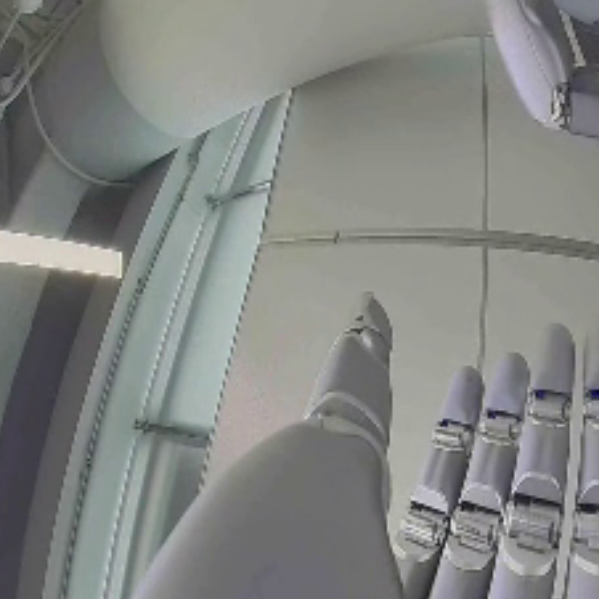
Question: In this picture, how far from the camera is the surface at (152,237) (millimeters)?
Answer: 1989 mm

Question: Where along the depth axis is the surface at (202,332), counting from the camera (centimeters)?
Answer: 184.9 cm

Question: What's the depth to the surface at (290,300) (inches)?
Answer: 61.3 in

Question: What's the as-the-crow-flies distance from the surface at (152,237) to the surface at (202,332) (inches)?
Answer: 21.7 in

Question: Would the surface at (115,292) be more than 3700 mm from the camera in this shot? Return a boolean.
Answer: False

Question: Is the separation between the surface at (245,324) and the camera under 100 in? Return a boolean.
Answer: True

